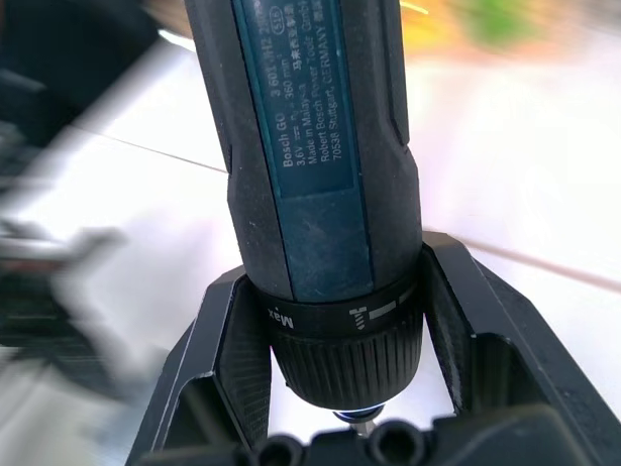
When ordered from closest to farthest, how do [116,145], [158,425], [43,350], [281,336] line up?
1. [158,425]
2. [281,336]
3. [43,350]
4. [116,145]

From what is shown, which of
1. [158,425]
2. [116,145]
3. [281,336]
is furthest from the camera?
[116,145]

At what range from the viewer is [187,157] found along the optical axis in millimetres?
436

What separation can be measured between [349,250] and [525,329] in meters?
0.03

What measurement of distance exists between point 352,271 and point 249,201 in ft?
0.07

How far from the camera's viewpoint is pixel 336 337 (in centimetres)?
7.5

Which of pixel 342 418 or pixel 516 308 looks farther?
pixel 342 418

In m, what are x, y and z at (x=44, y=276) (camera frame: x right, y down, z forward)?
(-0.131, 0.022, 0.193)

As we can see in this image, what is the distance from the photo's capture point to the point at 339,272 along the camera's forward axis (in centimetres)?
7.0

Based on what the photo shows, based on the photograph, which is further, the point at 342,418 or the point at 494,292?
the point at 342,418

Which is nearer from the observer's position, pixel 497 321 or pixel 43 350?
pixel 497 321

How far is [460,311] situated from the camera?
6.2 cm

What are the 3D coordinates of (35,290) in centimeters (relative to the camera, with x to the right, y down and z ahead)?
(-13.3, 2.8, 19.0)

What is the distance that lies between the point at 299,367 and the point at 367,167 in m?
0.04

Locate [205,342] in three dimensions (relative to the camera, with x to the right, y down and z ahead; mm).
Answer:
(-17, 18, 65)

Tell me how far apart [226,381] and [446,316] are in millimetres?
38

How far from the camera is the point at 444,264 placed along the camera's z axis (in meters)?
0.07

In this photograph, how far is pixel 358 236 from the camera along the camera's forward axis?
0.07m

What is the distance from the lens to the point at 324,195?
0.07 m

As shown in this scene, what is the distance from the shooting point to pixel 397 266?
73 mm

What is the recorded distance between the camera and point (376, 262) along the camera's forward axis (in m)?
0.07

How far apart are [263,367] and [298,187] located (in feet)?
0.13
